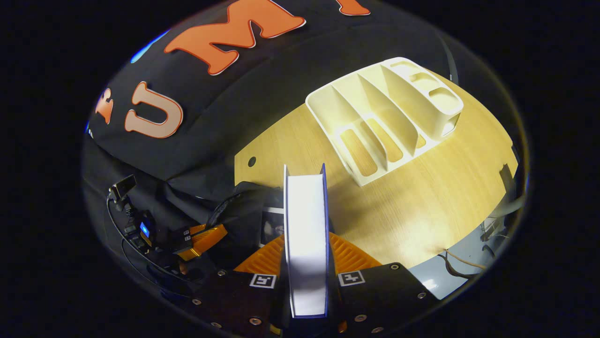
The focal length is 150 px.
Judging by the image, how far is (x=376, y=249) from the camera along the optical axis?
300 mm

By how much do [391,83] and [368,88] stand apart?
0.265 ft

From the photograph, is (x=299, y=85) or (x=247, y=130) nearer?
(x=299, y=85)

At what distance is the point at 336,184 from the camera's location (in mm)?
425

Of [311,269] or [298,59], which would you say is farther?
[298,59]

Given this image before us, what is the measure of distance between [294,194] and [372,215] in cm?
31.2

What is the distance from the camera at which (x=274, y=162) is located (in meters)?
0.59

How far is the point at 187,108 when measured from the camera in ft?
1.28

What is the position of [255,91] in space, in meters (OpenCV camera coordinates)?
(-0.166, -0.339, 0.458)

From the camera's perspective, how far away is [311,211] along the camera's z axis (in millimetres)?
108

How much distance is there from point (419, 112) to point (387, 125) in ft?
0.38

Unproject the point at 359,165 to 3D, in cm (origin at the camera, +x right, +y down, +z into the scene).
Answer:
(16.6, -2.3, 39.9)

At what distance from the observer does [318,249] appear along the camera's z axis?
9.8 centimetres

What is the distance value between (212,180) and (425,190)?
1.07m

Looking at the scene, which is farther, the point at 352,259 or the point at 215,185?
the point at 215,185

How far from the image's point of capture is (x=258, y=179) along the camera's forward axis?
0.61 metres

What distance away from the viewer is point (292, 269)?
9.1 cm

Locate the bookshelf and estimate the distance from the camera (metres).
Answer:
[384,112], 0.331 metres

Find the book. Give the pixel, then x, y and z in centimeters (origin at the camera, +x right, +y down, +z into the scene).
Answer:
(304, 220), at (0.3, 4.0, 10.6)
